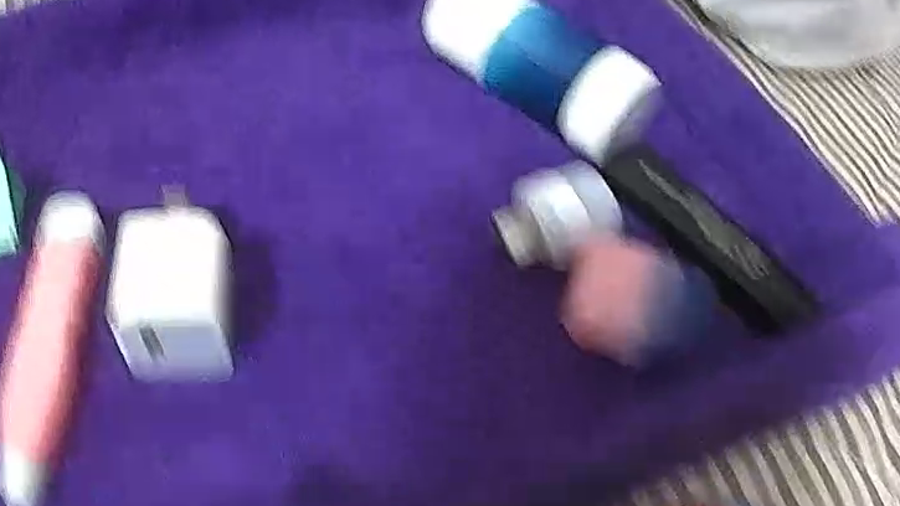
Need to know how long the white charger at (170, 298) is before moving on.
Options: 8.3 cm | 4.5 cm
4.5 cm
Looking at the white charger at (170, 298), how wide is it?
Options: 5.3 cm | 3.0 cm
3.0 cm
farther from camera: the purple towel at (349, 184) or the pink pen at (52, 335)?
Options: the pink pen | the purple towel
the purple towel
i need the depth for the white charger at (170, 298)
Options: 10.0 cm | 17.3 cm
17.3 cm
